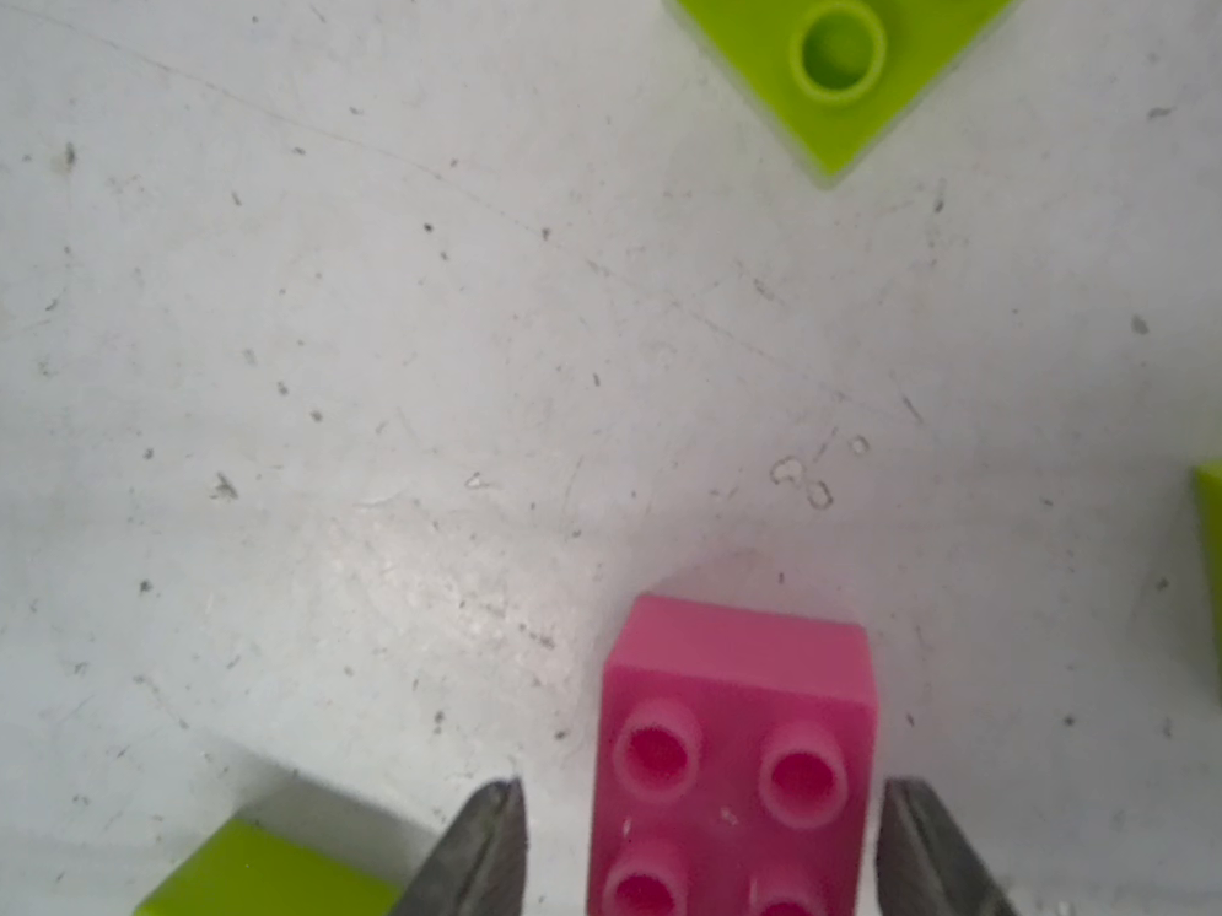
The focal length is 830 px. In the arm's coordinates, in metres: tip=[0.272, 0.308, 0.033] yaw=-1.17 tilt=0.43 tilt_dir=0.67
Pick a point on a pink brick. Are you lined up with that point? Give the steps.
Pink brick: at (736, 733)
Going straight down, the gripper lands at: (715, 826)
Error right in the image ≈ 0.003 m
Error up in the image ≈ 0.013 m
Image right, in the arm's axes = (cos(yaw), sin(yaw)) = (cos(-1.17), sin(-1.17)) = (0.390, -0.921)
Image up, in the arm's axes = (-sin(yaw), cos(yaw)) = (0.921, 0.390)
Move = error right × image right + error up × image up = 0.003 × (0.390, -0.921) + 0.013 × (0.921, 0.390) = (0.013, 0.002) m
Target = tip + move = (0.272, 0.308) + (0.013, 0.002) = (0.285, 0.310) m
Distance to move = √(0.013² + 0.002²) = 0.013 m
Lined up (within 0.02 m)? 0.013 < 0.02, so yes
